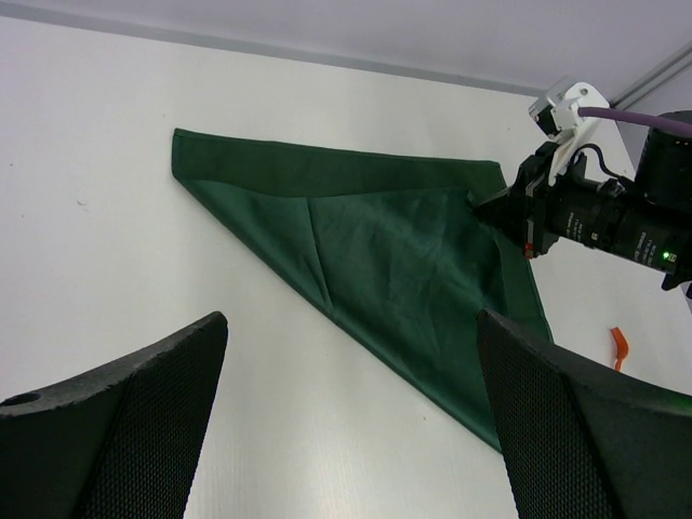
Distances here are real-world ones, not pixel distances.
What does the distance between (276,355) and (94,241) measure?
21.6 cm

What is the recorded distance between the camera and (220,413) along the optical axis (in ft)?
1.350

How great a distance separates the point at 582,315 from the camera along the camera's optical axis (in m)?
0.631

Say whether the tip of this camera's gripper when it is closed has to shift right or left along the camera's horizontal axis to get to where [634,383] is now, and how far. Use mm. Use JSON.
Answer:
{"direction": "right", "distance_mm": 59}

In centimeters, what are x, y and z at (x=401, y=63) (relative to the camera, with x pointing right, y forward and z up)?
(7.9, 67.6, 31.8)

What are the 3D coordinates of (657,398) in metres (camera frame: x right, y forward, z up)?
(0.054, 0.074, -0.024)

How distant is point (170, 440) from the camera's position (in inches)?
4.12

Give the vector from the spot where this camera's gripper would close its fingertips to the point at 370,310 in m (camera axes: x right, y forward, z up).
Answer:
(0.023, 0.353, -0.039)

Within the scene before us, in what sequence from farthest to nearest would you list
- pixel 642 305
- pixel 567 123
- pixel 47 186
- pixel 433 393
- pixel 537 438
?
1. pixel 642 305
2. pixel 433 393
3. pixel 47 186
4. pixel 567 123
5. pixel 537 438

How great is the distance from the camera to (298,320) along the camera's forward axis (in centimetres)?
47.1

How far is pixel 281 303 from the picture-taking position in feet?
1.544

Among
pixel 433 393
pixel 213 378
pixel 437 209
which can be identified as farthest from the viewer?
pixel 437 209

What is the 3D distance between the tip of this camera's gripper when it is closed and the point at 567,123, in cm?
28.4

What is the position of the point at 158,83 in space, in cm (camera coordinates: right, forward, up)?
(-23.2, 50.6, 21.4)

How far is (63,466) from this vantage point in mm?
67

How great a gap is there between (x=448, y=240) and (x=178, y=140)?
0.361 m

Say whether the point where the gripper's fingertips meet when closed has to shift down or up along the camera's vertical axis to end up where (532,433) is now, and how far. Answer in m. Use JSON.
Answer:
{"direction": "down", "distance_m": 0.023}

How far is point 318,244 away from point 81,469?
1.440ft

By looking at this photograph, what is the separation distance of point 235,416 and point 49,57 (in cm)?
44.2

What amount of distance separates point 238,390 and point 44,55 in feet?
1.396

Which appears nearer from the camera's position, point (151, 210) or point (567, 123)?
point (567, 123)

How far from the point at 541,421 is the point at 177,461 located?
0.091m

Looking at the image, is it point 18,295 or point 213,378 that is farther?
point 18,295

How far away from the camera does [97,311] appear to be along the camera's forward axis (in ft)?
1.320

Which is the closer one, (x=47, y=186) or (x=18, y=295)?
(x=18, y=295)

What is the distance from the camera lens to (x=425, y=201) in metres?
0.587

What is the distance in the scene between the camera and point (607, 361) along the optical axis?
0.619 meters
